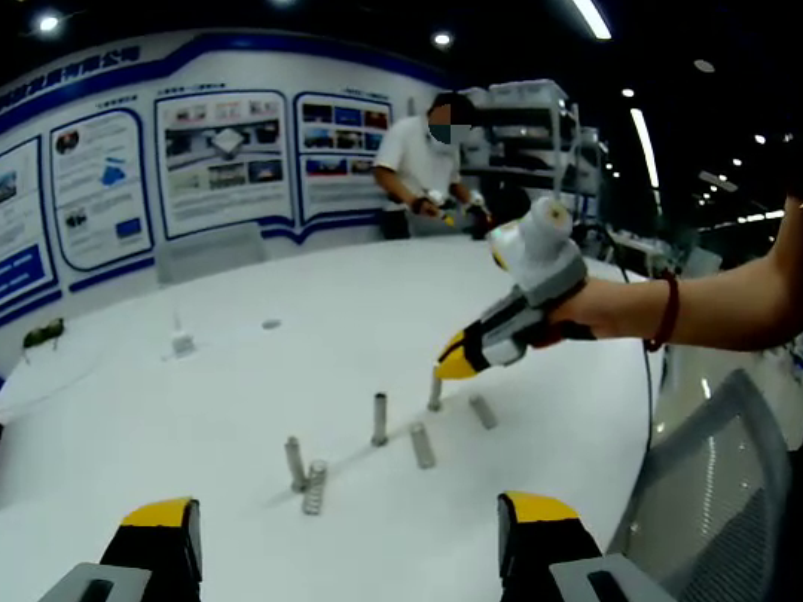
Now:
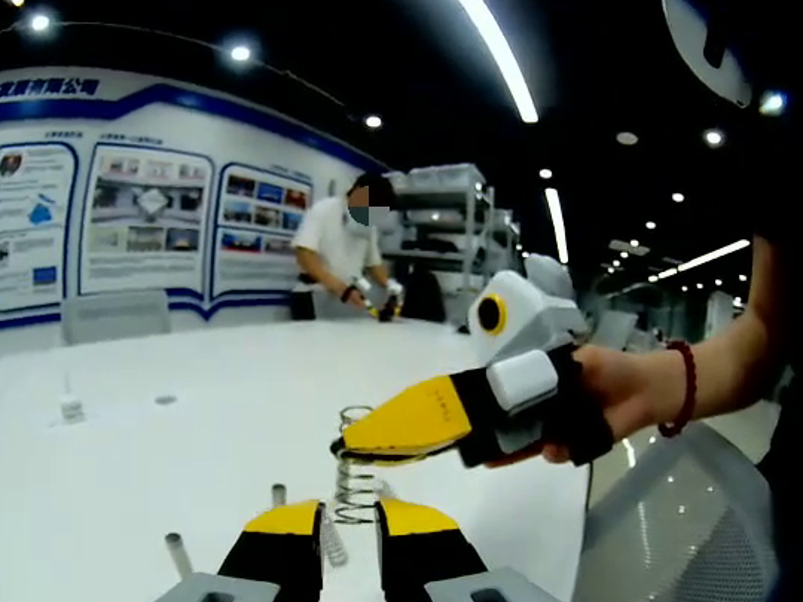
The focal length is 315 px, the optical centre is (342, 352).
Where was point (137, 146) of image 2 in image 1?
[200, 93]
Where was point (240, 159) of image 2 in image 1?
[311, 88]
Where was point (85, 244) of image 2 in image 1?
[165, 192]
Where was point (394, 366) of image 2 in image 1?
[488, 285]
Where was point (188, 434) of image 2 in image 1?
[296, 353]
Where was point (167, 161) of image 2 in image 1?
[234, 101]
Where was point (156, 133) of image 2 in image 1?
[217, 77]
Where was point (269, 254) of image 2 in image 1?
[357, 175]
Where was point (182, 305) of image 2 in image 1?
[275, 232]
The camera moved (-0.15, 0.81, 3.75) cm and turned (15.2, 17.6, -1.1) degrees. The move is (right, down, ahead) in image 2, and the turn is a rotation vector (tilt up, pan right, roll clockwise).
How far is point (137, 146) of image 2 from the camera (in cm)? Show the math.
Same point in image 1: (200, 93)
Lens distortion: too large to triangulate
Depth by eye ≈ 144.8 cm
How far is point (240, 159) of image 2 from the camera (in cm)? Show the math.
Same point in image 1: (311, 88)
Lens distortion: too large to triangulate
Depth by eye ≈ 208.1 cm
